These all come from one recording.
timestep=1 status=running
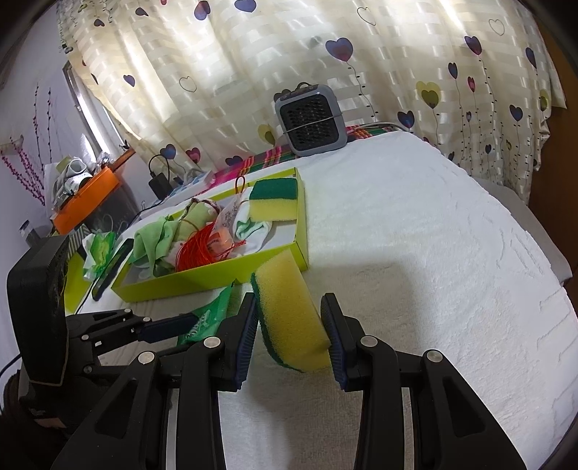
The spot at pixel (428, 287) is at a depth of thirteen centimetres.
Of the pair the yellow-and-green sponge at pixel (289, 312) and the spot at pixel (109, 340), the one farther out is the spot at pixel (109, 340).
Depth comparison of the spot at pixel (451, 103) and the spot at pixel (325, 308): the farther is the spot at pixel (451, 103).
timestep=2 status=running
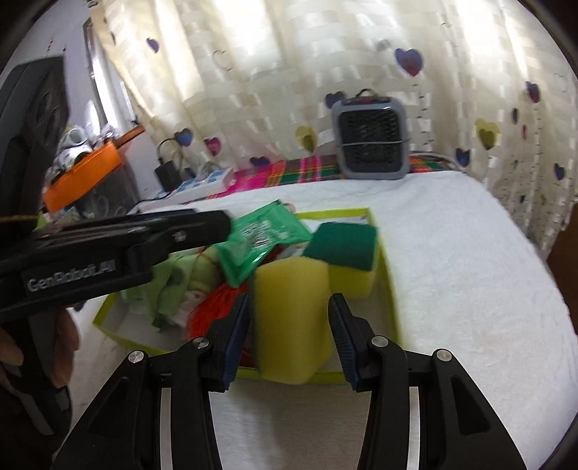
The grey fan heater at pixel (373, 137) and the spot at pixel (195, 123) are thirty-nine centimetres apart.
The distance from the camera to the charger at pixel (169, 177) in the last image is forty-five centimetres.
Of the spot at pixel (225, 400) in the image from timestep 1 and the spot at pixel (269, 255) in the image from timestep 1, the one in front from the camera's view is the spot at pixel (225, 400) in the image from timestep 1.
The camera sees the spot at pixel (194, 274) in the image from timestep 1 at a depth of twenty centimetres.
